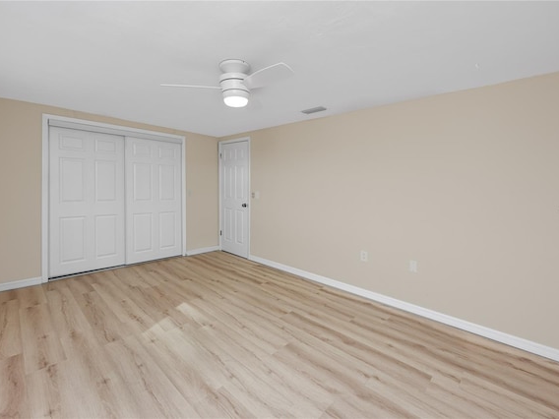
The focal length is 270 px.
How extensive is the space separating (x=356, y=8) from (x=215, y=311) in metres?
2.76

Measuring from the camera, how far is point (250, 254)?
15.5ft

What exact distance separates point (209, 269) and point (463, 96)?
3.81 meters

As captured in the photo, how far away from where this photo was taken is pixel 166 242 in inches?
186

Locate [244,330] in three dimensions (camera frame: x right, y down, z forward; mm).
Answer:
(-316, 1096, 2440)

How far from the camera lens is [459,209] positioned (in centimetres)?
257

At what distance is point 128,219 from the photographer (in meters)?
4.24

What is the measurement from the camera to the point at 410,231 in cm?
288

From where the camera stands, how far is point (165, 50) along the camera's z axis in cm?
192

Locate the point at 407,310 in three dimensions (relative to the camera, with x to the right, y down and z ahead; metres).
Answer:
(1.37, 1.08, 2.89)

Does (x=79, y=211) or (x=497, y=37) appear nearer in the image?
(x=497, y=37)

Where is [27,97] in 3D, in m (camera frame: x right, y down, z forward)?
(-2.90, -1.28, 3.09)

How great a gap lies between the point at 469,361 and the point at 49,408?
282cm

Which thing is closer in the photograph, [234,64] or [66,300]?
[234,64]

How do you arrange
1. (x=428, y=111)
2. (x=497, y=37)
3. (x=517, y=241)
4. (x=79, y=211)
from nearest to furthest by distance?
(x=497, y=37) → (x=517, y=241) → (x=428, y=111) → (x=79, y=211)

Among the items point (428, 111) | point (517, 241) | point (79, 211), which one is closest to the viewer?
point (517, 241)

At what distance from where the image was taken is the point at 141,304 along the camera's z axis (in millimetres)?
2936

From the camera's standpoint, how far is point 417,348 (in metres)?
2.21

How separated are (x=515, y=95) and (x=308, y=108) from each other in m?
1.91

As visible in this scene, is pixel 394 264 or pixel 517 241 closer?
pixel 517 241

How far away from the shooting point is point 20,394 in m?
1.65

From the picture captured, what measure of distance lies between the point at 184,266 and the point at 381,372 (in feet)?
10.8

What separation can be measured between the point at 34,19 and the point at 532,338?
4.19 metres
